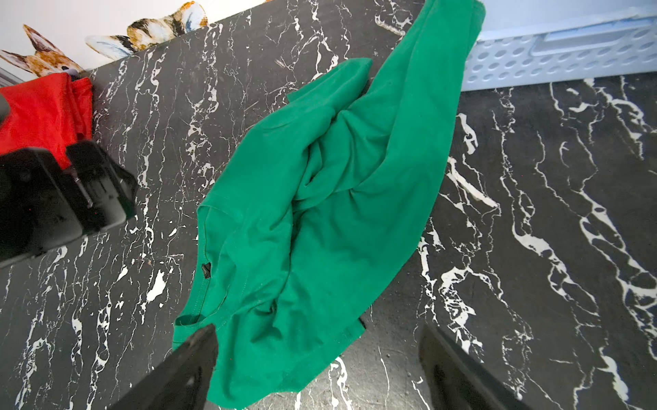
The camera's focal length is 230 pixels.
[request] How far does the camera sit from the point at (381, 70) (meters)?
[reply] about 0.288 meters
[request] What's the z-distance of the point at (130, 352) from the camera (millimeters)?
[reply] about 313 millimeters
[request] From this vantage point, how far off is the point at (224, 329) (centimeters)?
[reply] about 26.5 centimeters
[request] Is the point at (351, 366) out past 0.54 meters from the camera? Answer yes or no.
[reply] no
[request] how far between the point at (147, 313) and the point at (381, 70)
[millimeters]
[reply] about 441 millimeters
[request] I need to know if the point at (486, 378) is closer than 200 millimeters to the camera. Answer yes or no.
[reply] yes
